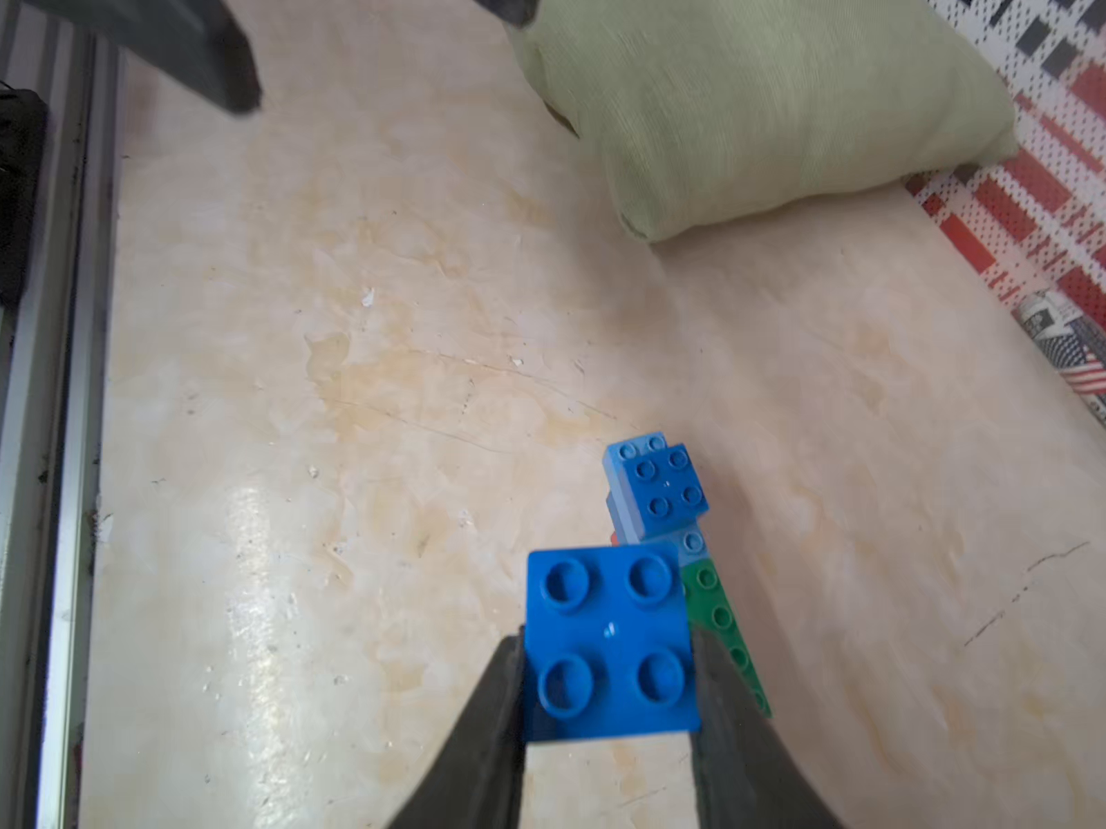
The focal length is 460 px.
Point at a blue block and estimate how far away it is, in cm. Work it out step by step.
Position in the image: (607, 683)
Edge pixels: (526, 647), (689, 637)
Apparent span = sqrt((689 - 526)**2 + (647 - 637)**2) = 163 px
Physical span ~ 3.2 cm
Distance from the camera = focal length * physical span / apparent span = 460 * 3.2 / 163 = 9.0 cm
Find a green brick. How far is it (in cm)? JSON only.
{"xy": [704, 594], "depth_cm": 21.1}
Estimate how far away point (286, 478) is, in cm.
28.2
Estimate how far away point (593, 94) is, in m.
0.331
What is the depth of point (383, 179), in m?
0.401
